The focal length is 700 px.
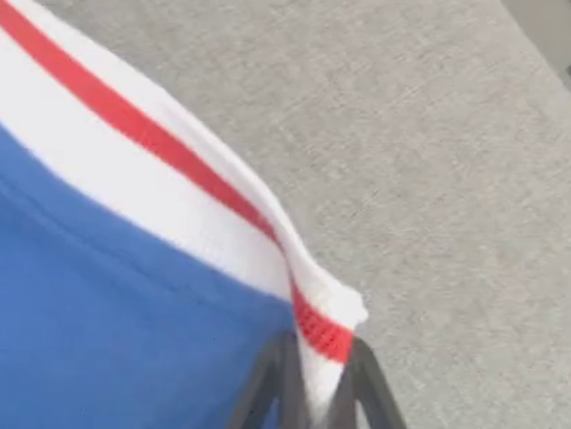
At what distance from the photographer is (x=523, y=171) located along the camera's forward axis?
28.6 centimetres

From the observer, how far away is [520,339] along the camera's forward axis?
25.8 centimetres

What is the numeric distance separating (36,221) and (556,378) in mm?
203

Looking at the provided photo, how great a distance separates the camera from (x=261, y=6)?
0.870 feet

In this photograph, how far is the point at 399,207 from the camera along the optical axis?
0.848 ft

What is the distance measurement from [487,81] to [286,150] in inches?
3.94

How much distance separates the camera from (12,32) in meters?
0.148

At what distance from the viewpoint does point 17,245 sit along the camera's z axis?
0.135 metres

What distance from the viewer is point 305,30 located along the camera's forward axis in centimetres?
26.9

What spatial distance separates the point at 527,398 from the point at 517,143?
10.3 centimetres

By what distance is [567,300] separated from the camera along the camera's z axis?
273 millimetres

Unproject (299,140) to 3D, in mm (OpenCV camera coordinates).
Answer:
(5, -26, 253)

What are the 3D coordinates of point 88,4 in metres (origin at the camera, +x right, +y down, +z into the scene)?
(-0.065, -0.069, 0.241)

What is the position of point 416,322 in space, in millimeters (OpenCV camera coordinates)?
(46, 38, 245)

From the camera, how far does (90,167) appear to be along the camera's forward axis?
0.140 meters
